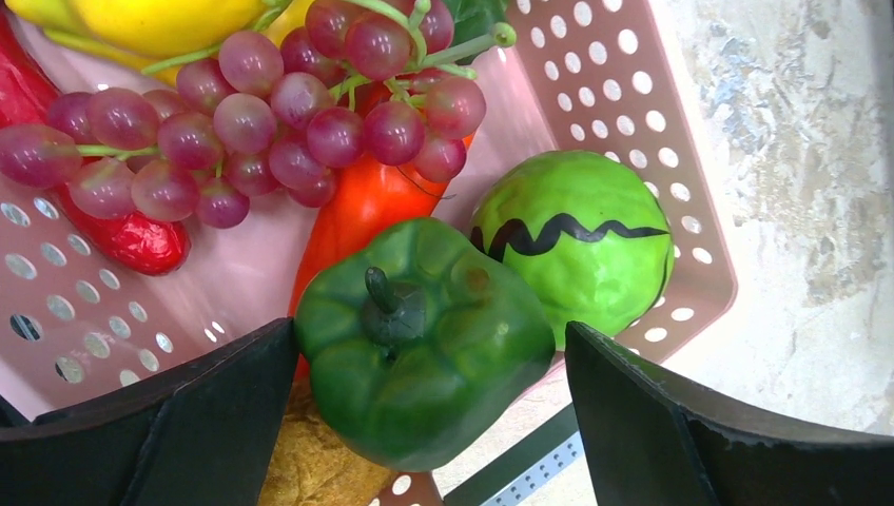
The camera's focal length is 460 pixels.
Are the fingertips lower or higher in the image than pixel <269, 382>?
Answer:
Higher
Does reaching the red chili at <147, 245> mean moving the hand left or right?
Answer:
Left
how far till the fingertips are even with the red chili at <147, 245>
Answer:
Around 1.2 inches
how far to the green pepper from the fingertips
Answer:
Around 1.0 inches
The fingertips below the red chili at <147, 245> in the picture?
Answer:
Yes
